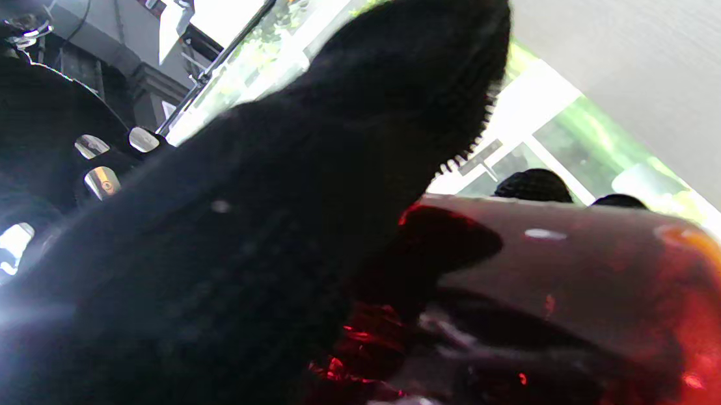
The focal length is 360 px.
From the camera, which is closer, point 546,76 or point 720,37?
point 720,37

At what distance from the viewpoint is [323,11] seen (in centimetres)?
86.7

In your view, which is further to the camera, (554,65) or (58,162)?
(554,65)

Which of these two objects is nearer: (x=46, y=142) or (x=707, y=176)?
(x=46, y=142)

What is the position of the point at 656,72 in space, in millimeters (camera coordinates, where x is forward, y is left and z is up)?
(320, -263, 115)

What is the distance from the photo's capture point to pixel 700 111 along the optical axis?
0.992ft

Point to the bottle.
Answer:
(585,288)

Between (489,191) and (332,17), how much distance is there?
58.0 cm

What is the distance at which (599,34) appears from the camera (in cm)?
36.1

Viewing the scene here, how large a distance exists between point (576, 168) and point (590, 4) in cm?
20.7

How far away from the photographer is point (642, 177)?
1.425ft

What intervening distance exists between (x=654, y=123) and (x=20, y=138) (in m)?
0.51

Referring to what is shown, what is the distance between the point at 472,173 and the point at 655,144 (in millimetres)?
218

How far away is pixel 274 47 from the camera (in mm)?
945

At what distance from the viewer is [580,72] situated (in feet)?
1.46

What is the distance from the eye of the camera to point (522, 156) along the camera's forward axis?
0.52 meters

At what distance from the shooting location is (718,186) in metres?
0.35

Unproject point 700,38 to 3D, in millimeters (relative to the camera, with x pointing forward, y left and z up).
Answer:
(255, -241, 116)
